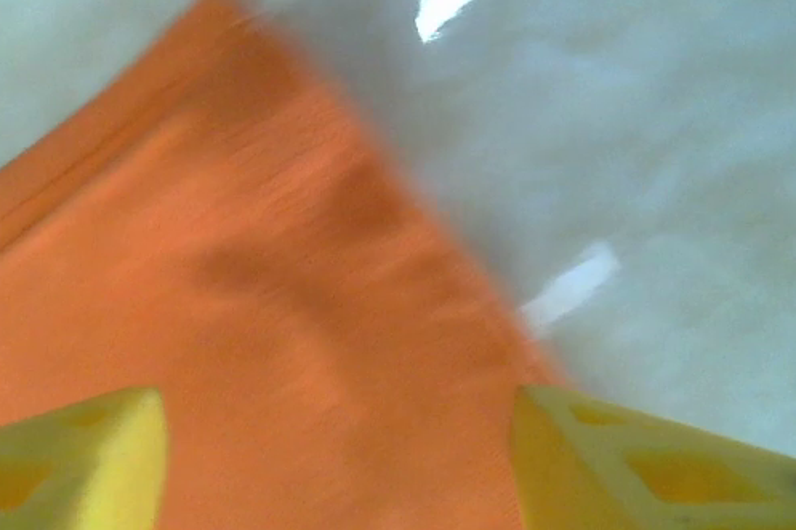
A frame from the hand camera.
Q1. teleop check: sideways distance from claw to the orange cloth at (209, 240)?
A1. 3.2 cm to the left

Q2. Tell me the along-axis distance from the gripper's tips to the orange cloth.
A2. 6.6 cm

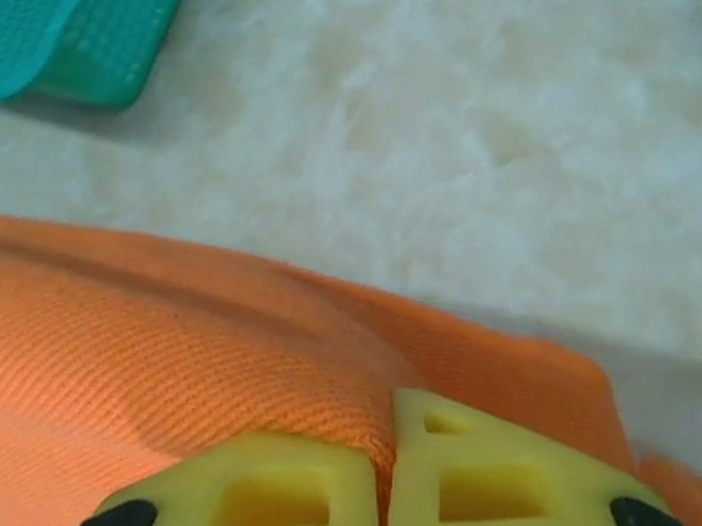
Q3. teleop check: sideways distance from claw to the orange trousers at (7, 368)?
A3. 4.7 cm to the left

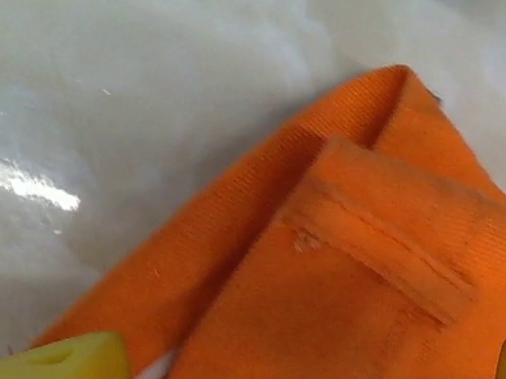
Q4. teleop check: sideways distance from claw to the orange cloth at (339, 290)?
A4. 0.6 cm to the right

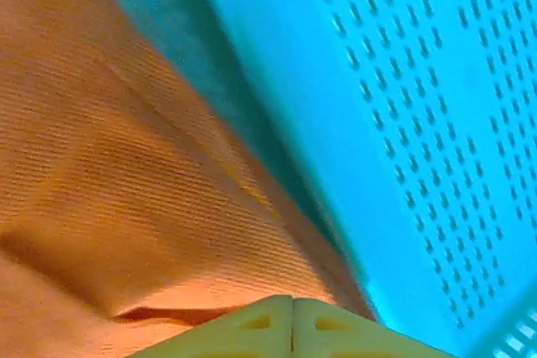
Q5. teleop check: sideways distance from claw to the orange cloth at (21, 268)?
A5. 8.6 cm to the left

